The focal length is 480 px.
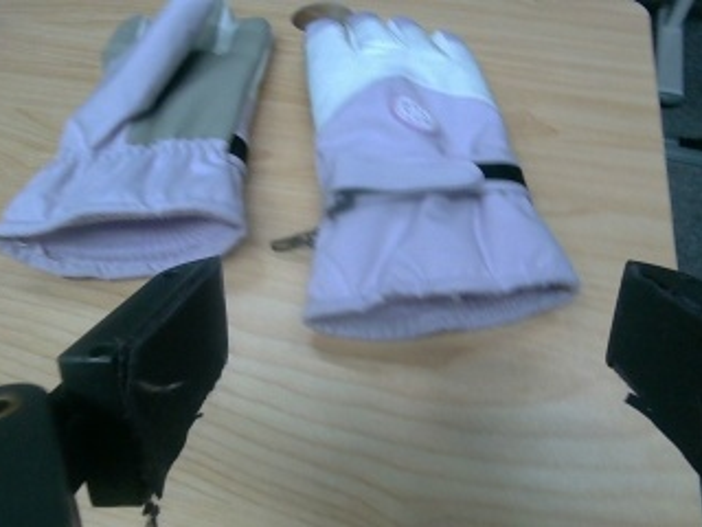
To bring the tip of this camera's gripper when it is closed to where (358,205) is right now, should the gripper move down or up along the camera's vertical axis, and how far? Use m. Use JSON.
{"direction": "up", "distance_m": 0.032}

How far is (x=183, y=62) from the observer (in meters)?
0.308

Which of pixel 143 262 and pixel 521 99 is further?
pixel 521 99

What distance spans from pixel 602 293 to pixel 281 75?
252 millimetres

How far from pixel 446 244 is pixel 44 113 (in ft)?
0.973

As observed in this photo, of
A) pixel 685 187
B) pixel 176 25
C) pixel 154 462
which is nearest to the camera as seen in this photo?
pixel 154 462

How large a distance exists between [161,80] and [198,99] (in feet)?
0.078

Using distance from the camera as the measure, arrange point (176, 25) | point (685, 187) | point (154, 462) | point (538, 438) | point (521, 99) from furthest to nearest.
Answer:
point (685, 187) → point (521, 99) → point (176, 25) → point (538, 438) → point (154, 462)

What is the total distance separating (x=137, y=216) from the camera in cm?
22.2

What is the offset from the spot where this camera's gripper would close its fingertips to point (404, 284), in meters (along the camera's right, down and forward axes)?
(0.008, 0.002, 0.077)

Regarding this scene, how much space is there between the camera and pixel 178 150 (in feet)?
0.817

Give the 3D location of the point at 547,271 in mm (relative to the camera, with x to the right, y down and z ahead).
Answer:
(79, 3, 187)

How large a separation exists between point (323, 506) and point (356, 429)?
0.098 feet

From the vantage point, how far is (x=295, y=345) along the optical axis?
21.3cm

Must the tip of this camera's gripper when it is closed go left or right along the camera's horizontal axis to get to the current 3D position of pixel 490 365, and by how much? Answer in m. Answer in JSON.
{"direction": "right", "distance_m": 0.046}

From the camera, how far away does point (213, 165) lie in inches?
9.56

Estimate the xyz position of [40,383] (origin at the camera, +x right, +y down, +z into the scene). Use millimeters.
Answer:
(-134, 52, 210)

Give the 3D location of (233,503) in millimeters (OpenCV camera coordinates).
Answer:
(-43, 88, 176)

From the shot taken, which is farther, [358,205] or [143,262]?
[143,262]

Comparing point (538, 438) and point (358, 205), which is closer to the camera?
point (538, 438)

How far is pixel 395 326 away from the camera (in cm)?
20.5

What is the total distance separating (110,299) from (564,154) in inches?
10.13

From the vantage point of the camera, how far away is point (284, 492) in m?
0.177

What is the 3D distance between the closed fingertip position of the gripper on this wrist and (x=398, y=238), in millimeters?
91

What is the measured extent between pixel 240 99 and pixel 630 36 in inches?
11.45

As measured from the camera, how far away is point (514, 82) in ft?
1.045

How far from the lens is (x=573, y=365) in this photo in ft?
0.647
